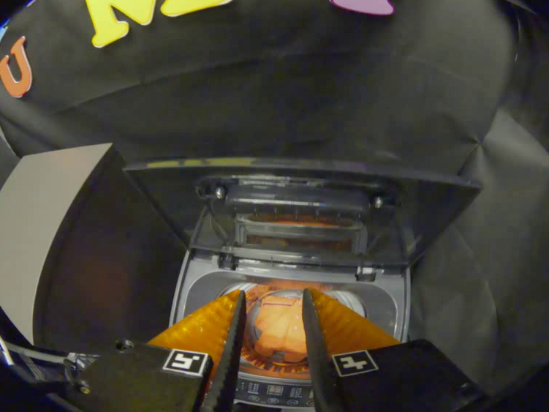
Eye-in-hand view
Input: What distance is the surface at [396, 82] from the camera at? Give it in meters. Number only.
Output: 0.418
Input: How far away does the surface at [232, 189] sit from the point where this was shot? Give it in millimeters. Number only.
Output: 230
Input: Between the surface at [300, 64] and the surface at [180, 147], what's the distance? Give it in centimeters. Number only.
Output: 45.4
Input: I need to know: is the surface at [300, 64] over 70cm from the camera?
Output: no
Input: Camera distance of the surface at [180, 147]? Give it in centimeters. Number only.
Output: 67.2
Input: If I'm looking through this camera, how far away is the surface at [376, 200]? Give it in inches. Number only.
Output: 8.2
